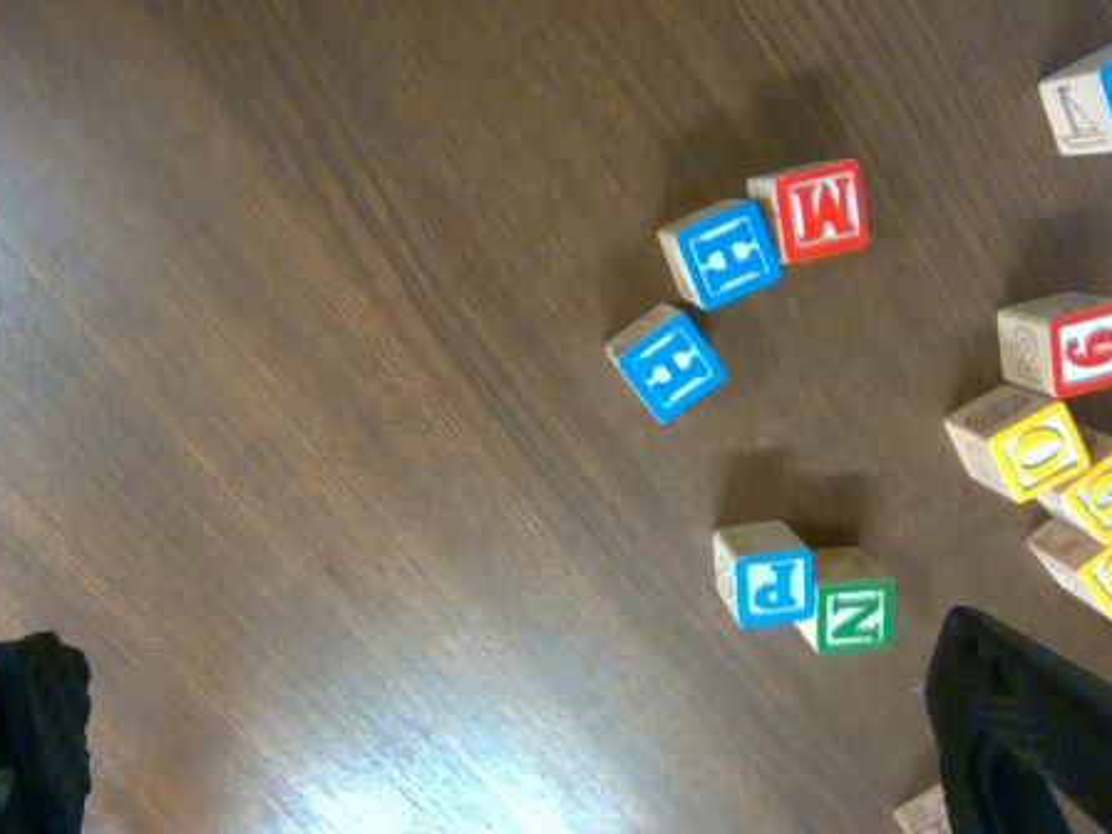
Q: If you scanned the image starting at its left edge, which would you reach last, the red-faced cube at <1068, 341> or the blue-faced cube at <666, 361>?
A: The red-faced cube
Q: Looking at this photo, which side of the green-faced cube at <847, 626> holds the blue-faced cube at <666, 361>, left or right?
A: Left
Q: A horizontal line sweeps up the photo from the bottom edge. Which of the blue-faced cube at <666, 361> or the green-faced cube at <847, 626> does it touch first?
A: The green-faced cube
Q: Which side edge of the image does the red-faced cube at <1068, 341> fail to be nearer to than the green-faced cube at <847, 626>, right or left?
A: Left
